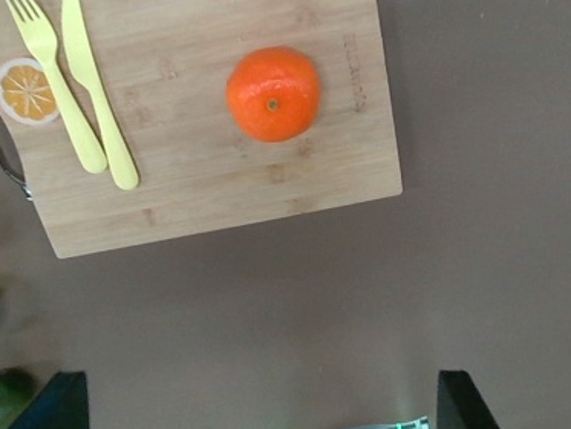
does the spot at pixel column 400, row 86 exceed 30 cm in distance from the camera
yes

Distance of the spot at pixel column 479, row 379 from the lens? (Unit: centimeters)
66.3 cm

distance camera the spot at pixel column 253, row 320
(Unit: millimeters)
619 mm

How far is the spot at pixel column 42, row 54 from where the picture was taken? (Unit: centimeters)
47.0 cm

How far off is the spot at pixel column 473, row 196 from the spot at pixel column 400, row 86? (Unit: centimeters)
13.3 cm

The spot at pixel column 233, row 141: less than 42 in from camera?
yes

